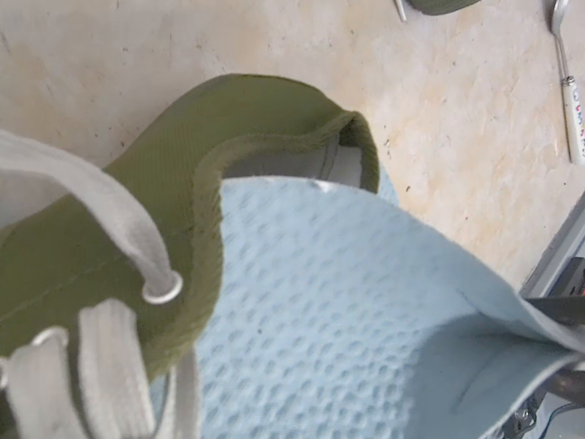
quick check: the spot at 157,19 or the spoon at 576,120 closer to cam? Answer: Should be the spot at 157,19.
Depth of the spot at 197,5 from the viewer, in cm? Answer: The camera is 19.6 cm from the spot at 197,5.
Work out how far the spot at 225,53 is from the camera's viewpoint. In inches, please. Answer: About 8.2 in.
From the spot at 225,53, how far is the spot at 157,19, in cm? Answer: They're about 3.7 cm apart.
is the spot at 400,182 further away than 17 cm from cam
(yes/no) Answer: Yes.
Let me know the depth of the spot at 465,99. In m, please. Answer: The camera is 0.373 m from the spot at 465,99.
